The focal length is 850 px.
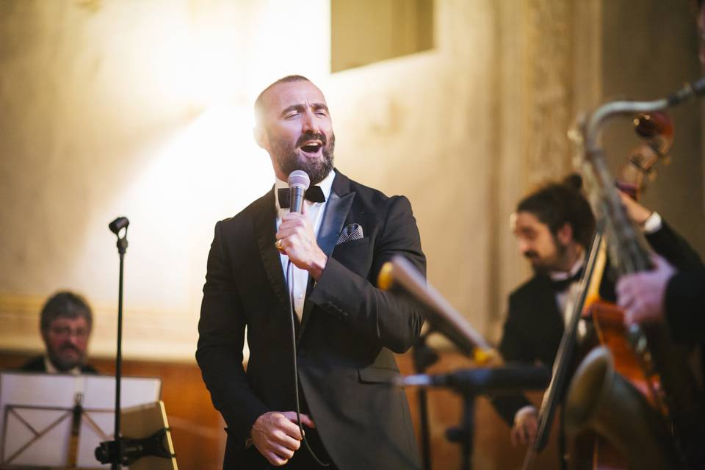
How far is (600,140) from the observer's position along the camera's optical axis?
15.8ft

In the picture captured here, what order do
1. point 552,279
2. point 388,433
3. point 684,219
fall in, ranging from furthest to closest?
point 684,219 > point 552,279 > point 388,433

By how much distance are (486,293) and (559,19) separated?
1.67 meters

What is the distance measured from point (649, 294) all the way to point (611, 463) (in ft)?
3.13

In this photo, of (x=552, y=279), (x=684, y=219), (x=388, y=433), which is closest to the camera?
(x=388, y=433)

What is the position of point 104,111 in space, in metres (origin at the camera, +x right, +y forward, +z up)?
(-1.54, 5.29, 0.76)

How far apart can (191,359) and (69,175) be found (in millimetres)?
1363

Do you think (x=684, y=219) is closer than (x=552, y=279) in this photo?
No

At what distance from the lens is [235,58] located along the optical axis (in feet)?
17.4

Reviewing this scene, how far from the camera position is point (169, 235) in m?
5.27

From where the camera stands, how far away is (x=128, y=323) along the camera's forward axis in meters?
5.14

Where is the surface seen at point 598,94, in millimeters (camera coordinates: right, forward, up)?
(1416, 4891, 808)

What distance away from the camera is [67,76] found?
526 centimetres

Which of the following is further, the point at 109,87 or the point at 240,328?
the point at 109,87

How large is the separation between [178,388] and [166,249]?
2.81ft

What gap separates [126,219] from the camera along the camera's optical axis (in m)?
3.31

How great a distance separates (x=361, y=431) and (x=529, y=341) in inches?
79.3

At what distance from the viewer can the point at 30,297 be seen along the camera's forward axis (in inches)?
199

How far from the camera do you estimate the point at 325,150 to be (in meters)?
2.52

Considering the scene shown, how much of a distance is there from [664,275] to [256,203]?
1272 millimetres

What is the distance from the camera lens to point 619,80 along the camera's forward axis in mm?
4949

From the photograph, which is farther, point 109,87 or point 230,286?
point 109,87

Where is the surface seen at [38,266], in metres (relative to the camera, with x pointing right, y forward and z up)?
(-1.90, 5.15, -0.19)
